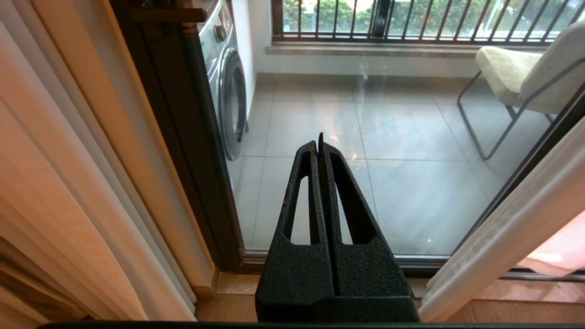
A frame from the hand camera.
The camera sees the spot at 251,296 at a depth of 1127 mm.
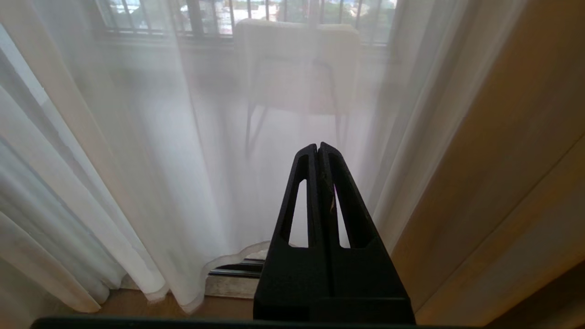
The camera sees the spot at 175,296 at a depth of 989 mm.
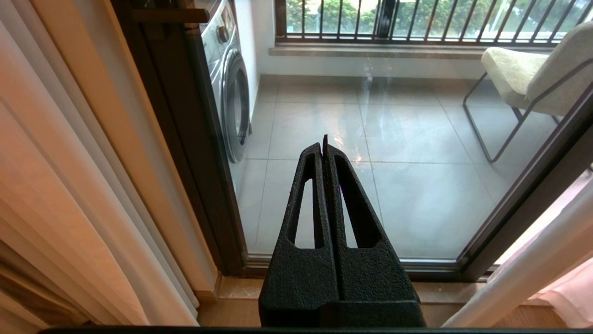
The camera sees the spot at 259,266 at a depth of 1129 mm.
